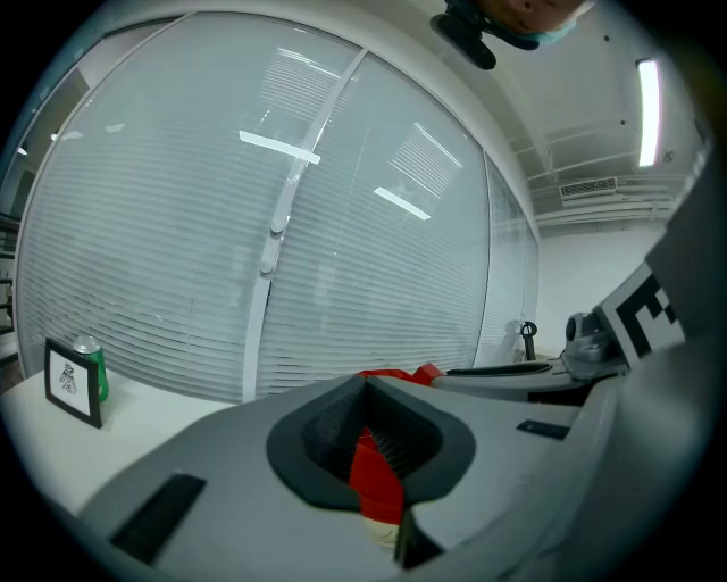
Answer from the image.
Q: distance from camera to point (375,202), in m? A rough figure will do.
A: 0.49
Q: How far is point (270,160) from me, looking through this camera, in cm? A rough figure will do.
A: 35
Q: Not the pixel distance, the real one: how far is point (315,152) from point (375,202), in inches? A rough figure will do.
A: 9
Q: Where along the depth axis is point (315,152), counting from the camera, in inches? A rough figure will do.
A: 16
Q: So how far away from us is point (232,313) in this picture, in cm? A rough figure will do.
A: 33
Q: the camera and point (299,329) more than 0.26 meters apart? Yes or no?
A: yes
